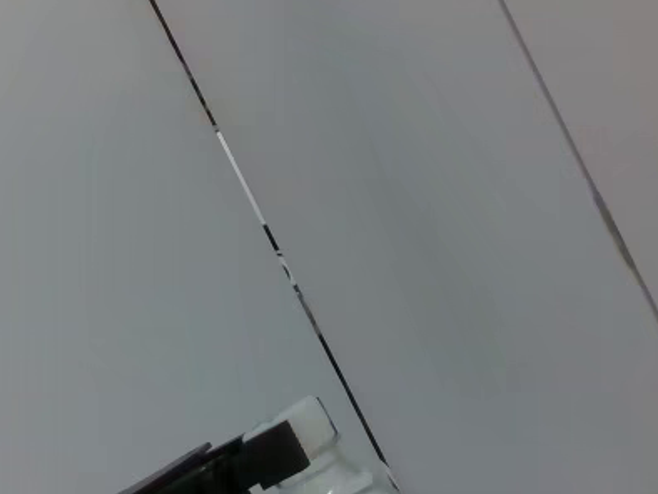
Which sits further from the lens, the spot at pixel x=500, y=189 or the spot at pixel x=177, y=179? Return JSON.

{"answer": "spot at pixel x=177, y=179"}

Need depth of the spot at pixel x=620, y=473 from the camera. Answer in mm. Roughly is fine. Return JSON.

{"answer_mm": 667}

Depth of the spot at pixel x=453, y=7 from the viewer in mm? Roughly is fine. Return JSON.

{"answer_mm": 602}

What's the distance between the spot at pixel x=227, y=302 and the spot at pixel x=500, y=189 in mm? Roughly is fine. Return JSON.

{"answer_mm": 327}

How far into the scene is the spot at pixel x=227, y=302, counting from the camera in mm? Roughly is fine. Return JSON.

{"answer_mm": 886}

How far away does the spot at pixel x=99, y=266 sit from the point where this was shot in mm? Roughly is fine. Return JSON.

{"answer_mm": 846}

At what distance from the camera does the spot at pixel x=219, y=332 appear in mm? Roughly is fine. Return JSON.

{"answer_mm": 882}

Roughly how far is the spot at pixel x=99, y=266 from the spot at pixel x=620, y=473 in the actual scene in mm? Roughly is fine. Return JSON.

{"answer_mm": 443}

